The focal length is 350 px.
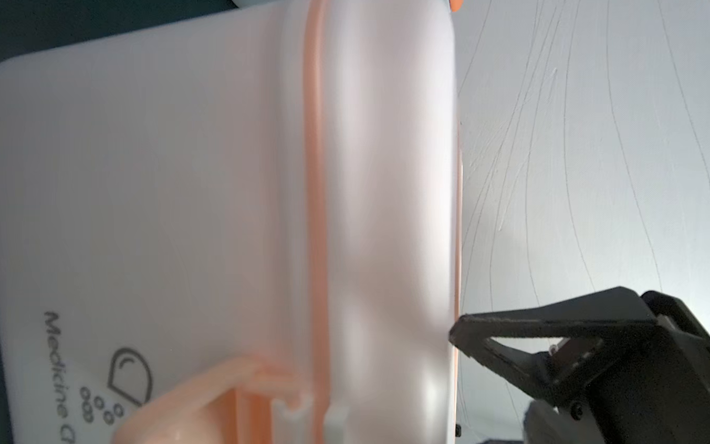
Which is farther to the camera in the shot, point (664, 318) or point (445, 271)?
point (664, 318)

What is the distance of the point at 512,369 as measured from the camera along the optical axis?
0.525ft

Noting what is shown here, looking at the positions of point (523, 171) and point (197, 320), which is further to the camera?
point (523, 171)

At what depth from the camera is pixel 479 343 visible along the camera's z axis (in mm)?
145

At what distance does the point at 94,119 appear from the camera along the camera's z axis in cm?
9.6

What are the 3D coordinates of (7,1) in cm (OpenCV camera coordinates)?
(-12.1, -7.2, 12.3)

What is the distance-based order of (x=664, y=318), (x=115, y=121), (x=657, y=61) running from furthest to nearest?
(x=657, y=61), (x=664, y=318), (x=115, y=121)

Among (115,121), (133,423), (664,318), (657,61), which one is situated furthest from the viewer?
(657,61)

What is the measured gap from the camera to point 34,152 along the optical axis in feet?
0.34

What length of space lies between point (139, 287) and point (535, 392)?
0.17 meters

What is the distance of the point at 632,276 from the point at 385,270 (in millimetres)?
674

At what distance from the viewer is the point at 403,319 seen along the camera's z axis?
9.2 cm

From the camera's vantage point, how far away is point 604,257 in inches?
23.29

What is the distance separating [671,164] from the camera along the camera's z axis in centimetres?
55.1

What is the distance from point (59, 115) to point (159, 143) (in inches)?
1.49

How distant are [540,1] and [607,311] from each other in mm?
600

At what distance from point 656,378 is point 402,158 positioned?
5.65 inches

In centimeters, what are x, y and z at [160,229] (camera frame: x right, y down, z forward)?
(-5.1, 0.2, 9.3)

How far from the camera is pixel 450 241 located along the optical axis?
9.8cm

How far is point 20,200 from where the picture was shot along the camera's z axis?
10.7cm

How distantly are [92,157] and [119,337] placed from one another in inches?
1.90

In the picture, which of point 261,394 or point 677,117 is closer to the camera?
point 261,394

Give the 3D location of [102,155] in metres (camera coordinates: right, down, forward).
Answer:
(-0.069, -0.017, 0.096)
